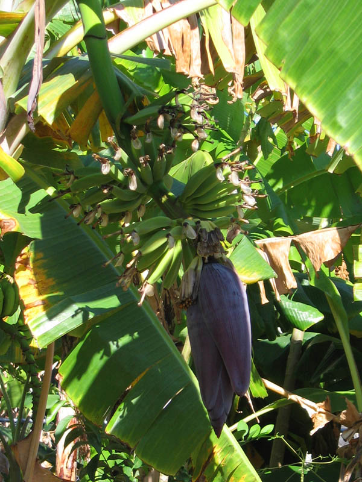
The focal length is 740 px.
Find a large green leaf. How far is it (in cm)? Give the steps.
Location: (149, 396)
Endpoints: (87, 333), (250, 481)
Apparent span = sqrt((250 - 87)^2 + (481 - 333)^2) = 220 px
Physical span ≈ 42.8 cm
Distance = focal length * physical span / apparent span = 740 * 42.8 / 220 = 144.0 cm
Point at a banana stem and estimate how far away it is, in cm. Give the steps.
Location: (286, 410)
Endpoints: (275, 465), (298, 330)
Apparent span = sqrt((298 - 275)^2 + (465 - 330)^2) = 137 px
Physical span ≈ 41.6 cm
Distance = focal length * physical span / apparent span = 740 * 41.6 / 137 = 224.7 cm
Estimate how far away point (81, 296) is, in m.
1.40
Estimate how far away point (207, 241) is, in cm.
113.0
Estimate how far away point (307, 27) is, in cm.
99.6
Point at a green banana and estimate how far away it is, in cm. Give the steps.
Location: (216, 203)
Endpoints: (186, 209), (239, 198)
Apparent span = sqrt((239 - 186)^2 + (209 - 198)^2) = 54 px
Physical span ≈ 9.4 cm
Distance = focal length * physical span / apparent span = 740 * 9.4 / 54 = 128.8 cm
